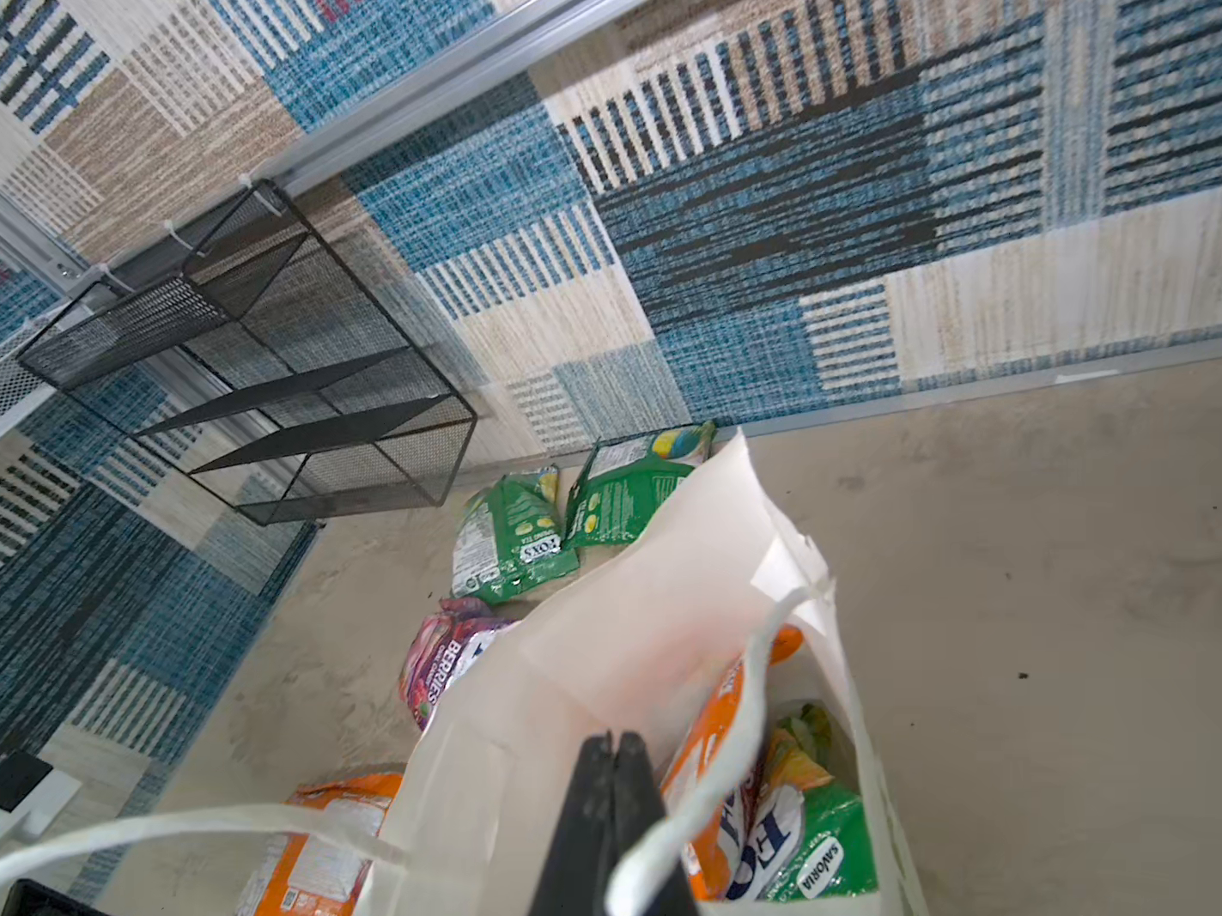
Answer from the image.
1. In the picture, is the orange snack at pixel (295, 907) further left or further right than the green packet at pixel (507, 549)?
left
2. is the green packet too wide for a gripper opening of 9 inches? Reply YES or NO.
NO
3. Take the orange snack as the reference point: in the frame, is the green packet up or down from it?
up
